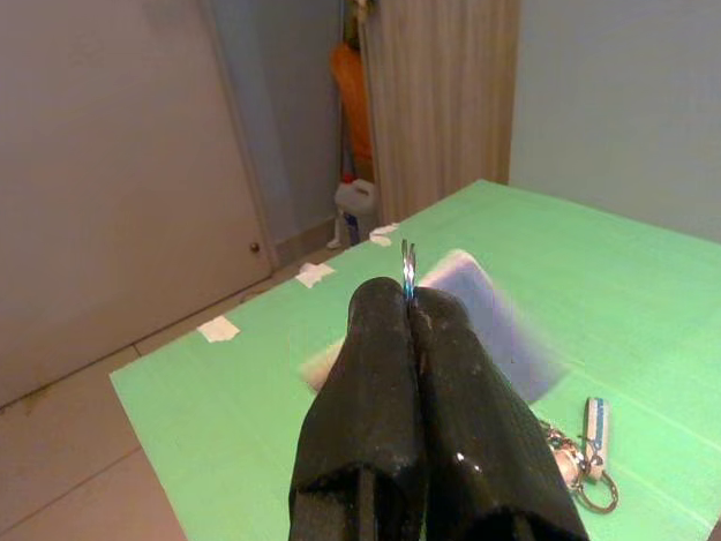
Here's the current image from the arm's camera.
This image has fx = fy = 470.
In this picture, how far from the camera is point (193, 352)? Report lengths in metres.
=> 0.497
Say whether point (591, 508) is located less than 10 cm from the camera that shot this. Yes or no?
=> no
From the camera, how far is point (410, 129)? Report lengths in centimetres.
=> 101.9
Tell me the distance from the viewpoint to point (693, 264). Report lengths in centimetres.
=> 50.7
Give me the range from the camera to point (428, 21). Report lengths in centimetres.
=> 87.5
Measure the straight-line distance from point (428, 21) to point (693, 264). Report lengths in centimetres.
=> 63.6
